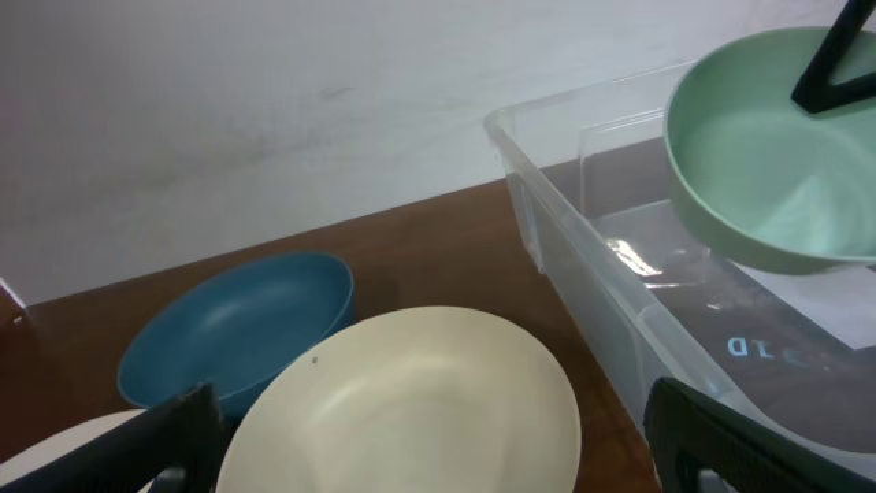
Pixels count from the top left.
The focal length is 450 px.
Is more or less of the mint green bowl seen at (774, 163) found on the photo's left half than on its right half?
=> Less.
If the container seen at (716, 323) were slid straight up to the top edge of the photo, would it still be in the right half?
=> Yes.
